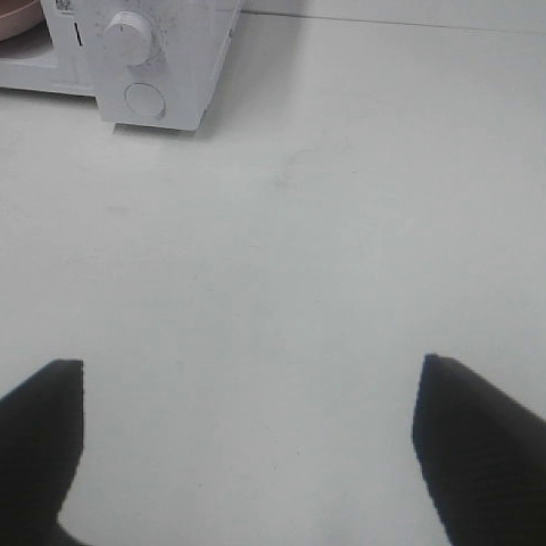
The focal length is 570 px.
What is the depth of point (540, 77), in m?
0.59
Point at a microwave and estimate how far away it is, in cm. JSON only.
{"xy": [148, 57], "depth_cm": 45.0}
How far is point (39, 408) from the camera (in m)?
0.10
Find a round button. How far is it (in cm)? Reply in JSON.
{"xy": [130, 34], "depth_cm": 43.6}
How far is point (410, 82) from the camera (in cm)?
59.1
